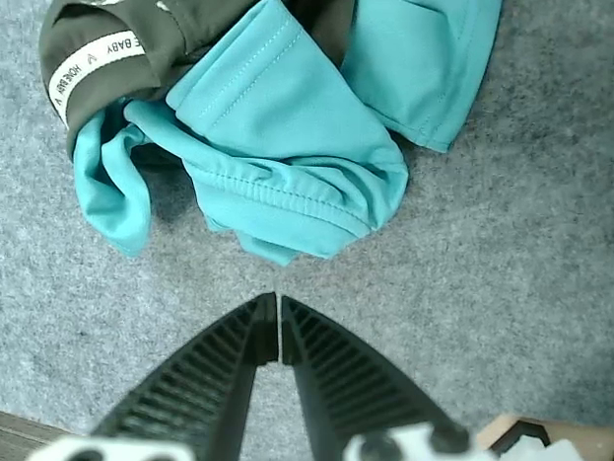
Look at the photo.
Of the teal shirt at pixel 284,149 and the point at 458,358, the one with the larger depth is the point at 458,358.
